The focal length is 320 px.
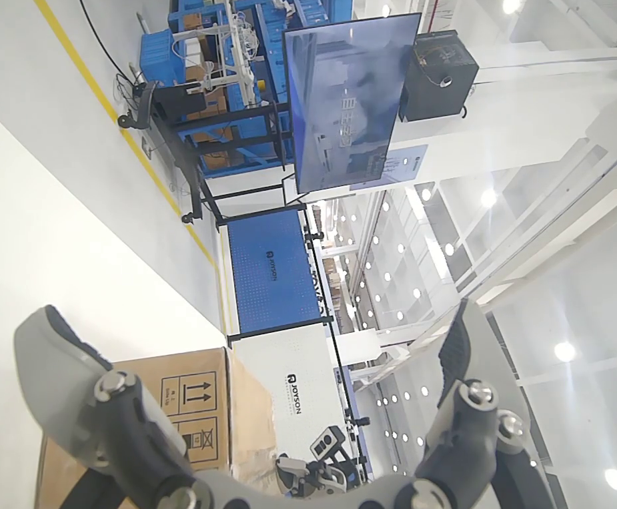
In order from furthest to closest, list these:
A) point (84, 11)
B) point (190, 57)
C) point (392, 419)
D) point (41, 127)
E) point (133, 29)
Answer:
point (392, 419)
point (190, 57)
point (133, 29)
point (84, 11)
point (41, 127)

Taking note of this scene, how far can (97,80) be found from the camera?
1.778 m

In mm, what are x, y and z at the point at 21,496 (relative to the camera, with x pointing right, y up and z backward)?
(-215, -179, -201)

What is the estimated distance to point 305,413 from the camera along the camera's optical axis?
2867mm

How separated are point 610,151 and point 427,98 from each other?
2313 millimetres

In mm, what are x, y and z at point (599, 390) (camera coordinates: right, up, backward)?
(3671, -1683, -3684)

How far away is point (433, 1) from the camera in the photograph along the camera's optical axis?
4.360 metres

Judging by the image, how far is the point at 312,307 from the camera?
10.956ft

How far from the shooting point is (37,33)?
132.9 cm

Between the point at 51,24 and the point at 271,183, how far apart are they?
86.09 inches

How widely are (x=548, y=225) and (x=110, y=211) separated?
4.815 meters

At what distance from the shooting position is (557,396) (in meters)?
4.122

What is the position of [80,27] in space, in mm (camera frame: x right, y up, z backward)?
(-1197, 1197, -1693)

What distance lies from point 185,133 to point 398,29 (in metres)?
1.608

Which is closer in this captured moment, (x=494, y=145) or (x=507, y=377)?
(x=507, y=377)

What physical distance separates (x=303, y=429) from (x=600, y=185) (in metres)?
4.454

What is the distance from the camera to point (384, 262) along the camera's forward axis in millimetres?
6313

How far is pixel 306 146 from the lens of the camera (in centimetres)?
261.4

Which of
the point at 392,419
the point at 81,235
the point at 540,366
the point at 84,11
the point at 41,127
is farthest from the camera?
the point at 392,419

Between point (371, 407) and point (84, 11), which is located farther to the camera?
point (371, 407)

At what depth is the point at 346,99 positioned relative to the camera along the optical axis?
234.0 cm

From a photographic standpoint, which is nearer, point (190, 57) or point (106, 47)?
point (106, 47)

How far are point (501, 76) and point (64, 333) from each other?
166.47 inches
